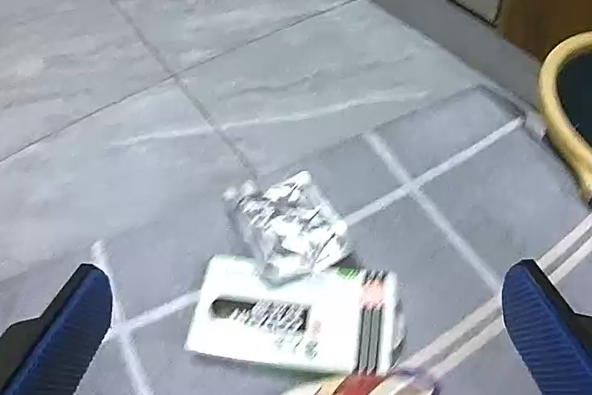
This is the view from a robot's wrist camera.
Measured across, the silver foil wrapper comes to seven centimetres.
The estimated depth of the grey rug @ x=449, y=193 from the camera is thirty-nine centimetres.
